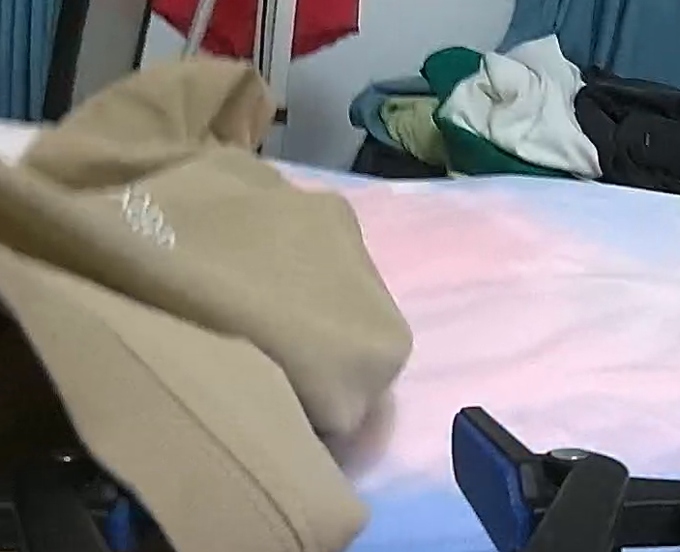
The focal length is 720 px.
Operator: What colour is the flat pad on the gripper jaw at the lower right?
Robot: The pad is dark blue.
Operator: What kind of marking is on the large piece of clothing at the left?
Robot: It has a small patch of pale, wavy-looking marks.
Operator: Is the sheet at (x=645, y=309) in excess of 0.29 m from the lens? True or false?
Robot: true
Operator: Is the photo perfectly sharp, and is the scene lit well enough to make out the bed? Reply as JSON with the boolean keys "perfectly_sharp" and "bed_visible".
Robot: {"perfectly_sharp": false, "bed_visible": true}
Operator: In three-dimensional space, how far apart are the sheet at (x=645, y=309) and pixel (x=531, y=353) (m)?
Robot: 0.118 m
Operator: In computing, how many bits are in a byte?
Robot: Eight bits
